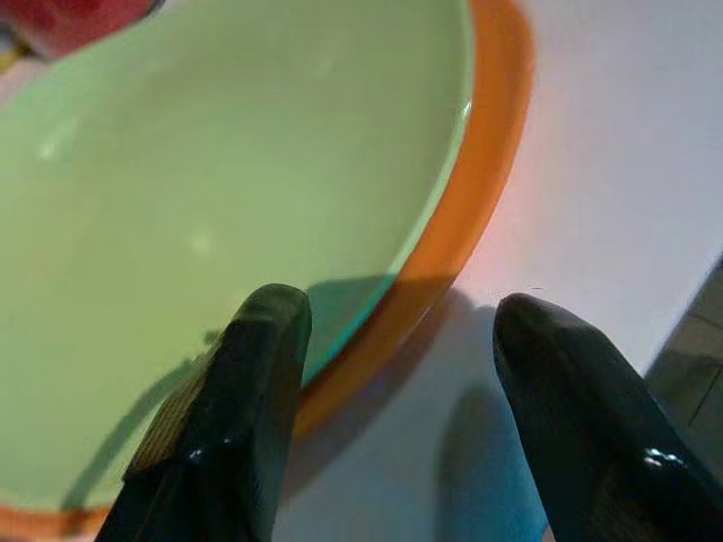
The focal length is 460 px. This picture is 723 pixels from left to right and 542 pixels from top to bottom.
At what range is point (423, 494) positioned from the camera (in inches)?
4.35

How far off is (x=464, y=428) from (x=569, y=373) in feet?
0.166

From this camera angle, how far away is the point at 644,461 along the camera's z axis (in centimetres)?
5.6

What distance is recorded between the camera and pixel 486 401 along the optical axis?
11.4 cm

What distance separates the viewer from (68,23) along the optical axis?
0.279 meters

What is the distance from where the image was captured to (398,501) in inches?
4.40

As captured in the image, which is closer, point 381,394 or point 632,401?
point 632,401

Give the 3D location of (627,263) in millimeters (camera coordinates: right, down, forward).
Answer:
(69, -2, 119)

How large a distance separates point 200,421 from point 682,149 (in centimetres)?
14.1

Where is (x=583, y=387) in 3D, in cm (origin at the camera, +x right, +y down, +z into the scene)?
(3.2, 1.7, 6.6)

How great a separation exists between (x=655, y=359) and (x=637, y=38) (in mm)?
107

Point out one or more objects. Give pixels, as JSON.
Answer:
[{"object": "orange plate", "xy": [480, 180]}]

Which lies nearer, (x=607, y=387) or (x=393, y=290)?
(x=607, y=387)

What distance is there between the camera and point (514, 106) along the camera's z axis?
0.421 ft

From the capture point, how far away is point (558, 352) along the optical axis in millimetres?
73

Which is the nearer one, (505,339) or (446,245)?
(505,339)

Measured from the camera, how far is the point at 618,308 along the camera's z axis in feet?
0.377
